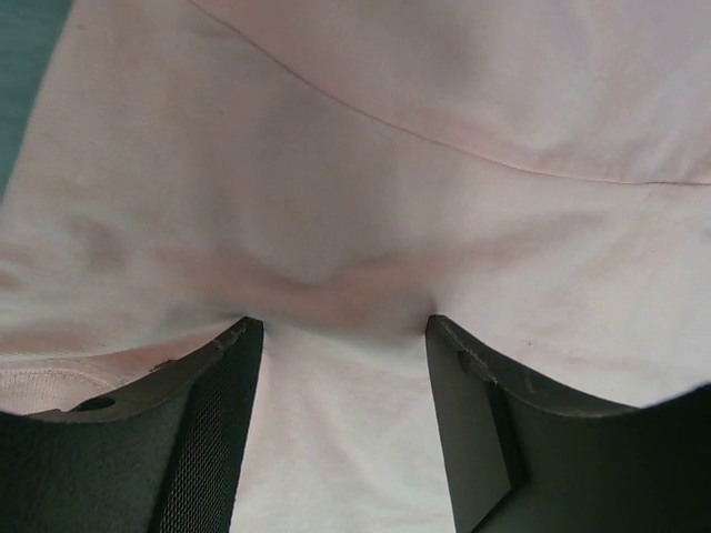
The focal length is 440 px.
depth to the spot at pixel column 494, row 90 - 0.128m
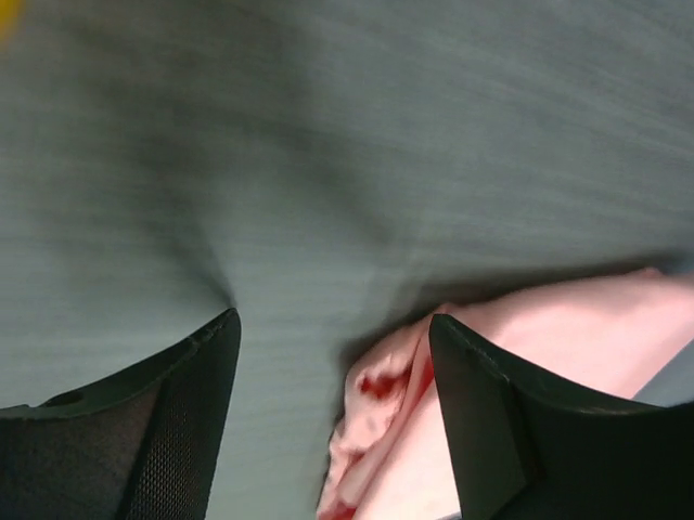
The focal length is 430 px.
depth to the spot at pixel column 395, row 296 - 0.183m
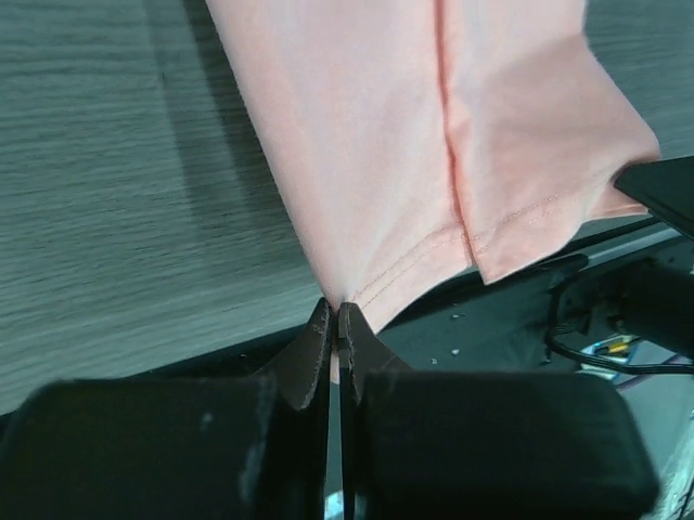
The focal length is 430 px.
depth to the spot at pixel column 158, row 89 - 0.154m
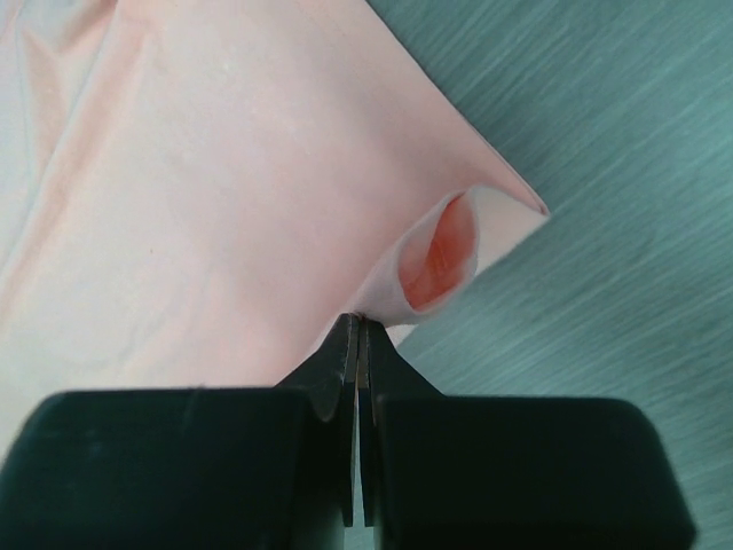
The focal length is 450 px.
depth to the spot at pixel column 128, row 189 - 0.288m
